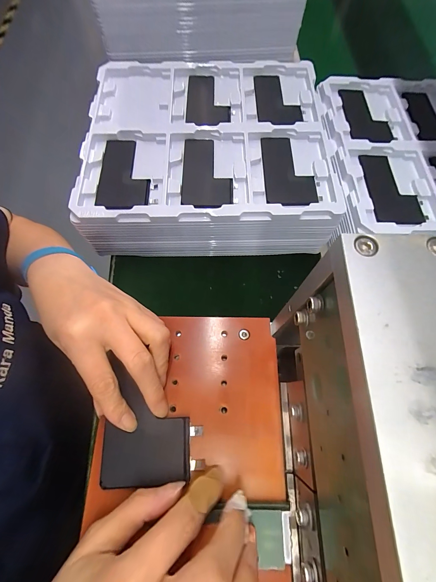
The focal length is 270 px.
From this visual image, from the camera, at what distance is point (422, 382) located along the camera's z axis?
0.090 m

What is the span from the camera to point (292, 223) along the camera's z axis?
318 mm

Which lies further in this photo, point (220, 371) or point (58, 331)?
point (220, 371)

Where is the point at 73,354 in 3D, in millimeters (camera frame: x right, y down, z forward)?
(-96, 42, 179)

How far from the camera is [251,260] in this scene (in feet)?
1.265

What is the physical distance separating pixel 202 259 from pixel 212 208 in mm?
93

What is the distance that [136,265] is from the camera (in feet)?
1.292

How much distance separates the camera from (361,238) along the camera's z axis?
4.34 inches

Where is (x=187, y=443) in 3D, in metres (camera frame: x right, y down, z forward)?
(-0.023, 0.113, 0.200)

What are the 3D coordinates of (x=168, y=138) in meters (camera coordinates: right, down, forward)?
(-0.064, -0.198, 0.352)

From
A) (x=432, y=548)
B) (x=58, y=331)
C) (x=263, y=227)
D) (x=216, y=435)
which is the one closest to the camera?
(x=432, y=548)

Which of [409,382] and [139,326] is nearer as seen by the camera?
[409,382]

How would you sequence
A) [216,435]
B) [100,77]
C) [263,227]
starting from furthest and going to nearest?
[100,77]
[263,227]
[216,435]

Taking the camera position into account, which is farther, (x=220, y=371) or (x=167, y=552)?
(x=220, y=371)

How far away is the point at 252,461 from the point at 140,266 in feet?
0.951

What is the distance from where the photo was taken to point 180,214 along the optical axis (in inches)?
12.00

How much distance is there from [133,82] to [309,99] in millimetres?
266

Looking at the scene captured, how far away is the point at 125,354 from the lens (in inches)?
7.29

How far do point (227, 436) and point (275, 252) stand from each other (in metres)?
0.251

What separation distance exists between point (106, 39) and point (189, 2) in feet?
0.506

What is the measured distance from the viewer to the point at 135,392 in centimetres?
20.1

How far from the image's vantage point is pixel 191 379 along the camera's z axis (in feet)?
0.721

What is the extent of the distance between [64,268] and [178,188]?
0.527 ft
